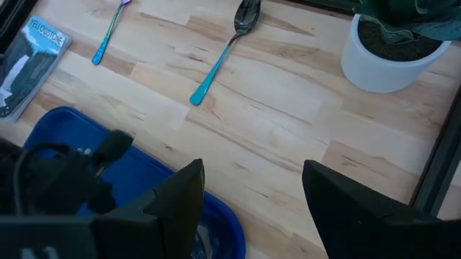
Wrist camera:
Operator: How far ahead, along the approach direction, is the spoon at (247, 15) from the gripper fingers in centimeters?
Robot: around 32 cm
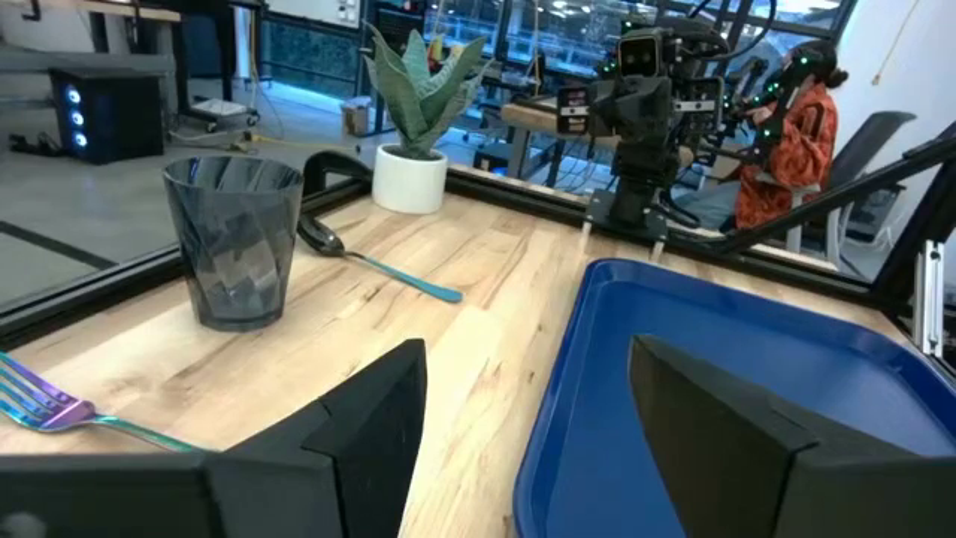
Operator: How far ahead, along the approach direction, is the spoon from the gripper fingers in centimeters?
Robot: around 39 cm
